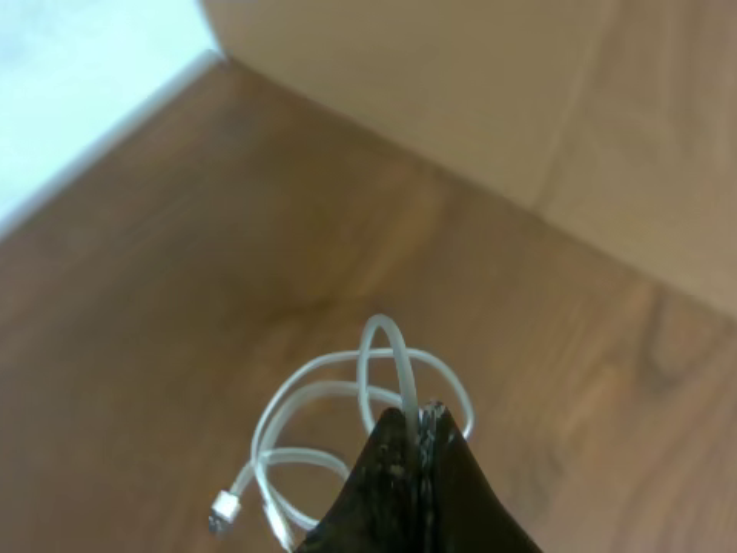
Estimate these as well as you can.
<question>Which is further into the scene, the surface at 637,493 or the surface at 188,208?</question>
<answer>surface at 188,208</answer>
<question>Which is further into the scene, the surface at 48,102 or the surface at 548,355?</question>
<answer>surface at 48,102</answer>
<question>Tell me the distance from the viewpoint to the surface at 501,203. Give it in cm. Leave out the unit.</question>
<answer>47.0</answer>
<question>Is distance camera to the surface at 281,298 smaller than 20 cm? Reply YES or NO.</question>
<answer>NO</answer>
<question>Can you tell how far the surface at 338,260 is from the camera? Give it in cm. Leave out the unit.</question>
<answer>45.4</answer>
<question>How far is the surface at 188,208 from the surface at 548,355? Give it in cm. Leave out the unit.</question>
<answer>36.0</answer>
